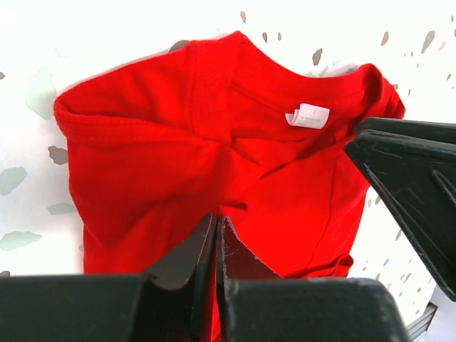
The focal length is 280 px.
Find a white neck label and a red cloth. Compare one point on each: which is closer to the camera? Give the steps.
White neck label: at (311, 117), depth: about 19.3 cm
Red cloth: at (179, 135), depth: about 14.6 cm
Depths: 14.6 < 19.3
Closer to the camera: red cloth
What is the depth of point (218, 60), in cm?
14.7
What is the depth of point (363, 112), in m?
0.237
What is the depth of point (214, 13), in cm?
15.0
